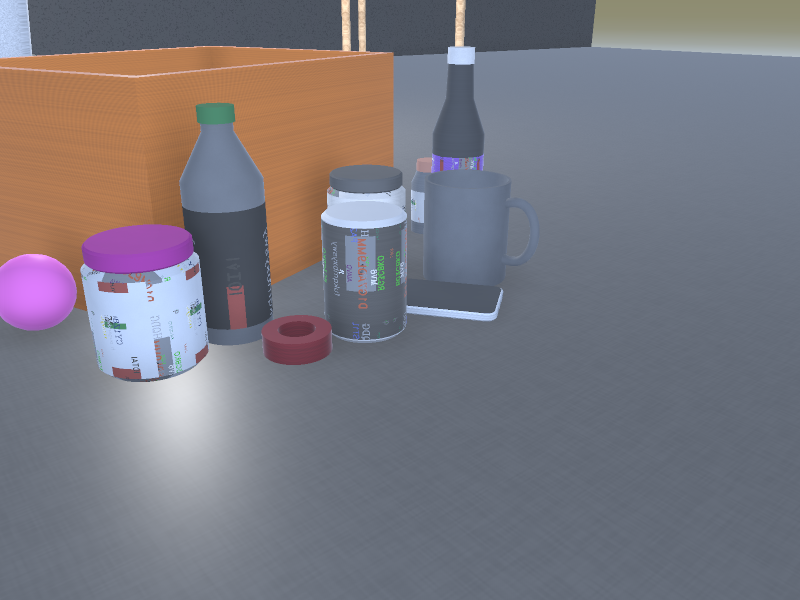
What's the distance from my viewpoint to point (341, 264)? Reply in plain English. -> Point (341, 264) appears at a camera distance of 58.8 cm.
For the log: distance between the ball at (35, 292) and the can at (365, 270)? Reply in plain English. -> From the ball at (35, 292) to the can at (365, 270) it is 28.3 cm.
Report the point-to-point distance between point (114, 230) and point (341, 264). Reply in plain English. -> Point (114, 230) and point (341, 264) are 18.3 cm apart.
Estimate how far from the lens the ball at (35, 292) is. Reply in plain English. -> The depth at the ball at (35, 292) is 59.9 cm.
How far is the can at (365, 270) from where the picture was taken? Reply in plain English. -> From the viewpoint of this photo, the can at (365, 270) is 58.5 cm away.
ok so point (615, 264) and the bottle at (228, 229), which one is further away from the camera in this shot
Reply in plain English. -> Comparing how far point (615, 264) and the bottle at (228, 229) are from the camera, the farther is point (615, 264).
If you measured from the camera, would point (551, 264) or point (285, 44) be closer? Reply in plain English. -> When point (551, 264) and point (285, 44) are compared by distance to the camera, the closer is point (551, 264).
